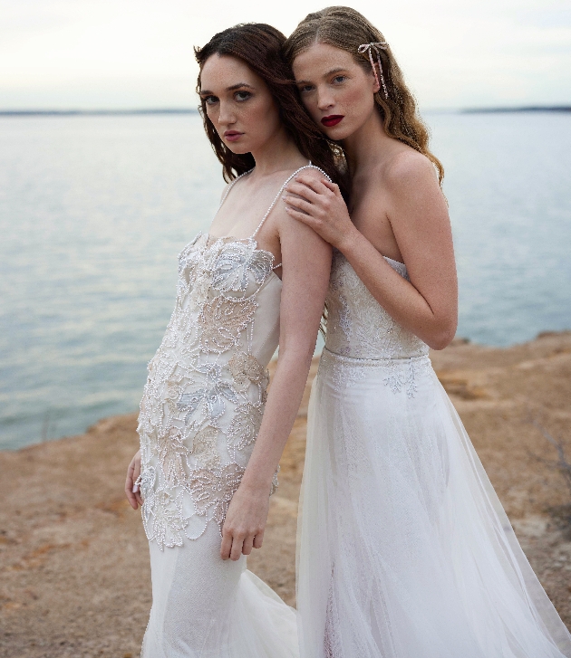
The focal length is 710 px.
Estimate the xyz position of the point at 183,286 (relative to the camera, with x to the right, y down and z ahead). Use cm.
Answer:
(-35, -15, 242)

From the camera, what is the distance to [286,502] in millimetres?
5238

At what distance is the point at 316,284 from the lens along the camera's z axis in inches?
84.8

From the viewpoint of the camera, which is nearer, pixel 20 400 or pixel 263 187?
pixel 263 187

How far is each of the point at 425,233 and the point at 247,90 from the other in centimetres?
73

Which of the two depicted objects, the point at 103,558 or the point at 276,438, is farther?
the point at 103,558

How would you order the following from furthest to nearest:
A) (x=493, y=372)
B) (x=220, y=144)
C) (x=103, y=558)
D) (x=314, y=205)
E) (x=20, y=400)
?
1. (x=20, y=400)
2. (x=493, y=372)
3. (x=103, y=558)
4. (x=220, y=144)
5. (x=314, y=205)

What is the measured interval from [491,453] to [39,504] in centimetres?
369

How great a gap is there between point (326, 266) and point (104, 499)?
4.22 meters

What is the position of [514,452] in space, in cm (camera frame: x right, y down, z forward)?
(188, 102, 579)

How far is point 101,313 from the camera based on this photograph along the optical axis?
1434cm

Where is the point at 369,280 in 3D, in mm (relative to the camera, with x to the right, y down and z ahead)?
(261, -152, 2197)

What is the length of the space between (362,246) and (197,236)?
64 cm

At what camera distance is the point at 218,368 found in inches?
88.8

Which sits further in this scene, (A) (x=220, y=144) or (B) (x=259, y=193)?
(A) (x=220, y=144)

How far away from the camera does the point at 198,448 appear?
7.40 feet

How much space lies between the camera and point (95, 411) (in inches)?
400

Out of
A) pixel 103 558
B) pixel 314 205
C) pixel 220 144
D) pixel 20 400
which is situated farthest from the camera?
pixel 20 400

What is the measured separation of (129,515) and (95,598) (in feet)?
4.17

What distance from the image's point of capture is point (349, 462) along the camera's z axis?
2379 mm

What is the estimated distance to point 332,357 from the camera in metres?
2.46

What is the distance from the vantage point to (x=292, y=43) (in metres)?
2.33

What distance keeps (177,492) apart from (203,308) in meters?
0.61
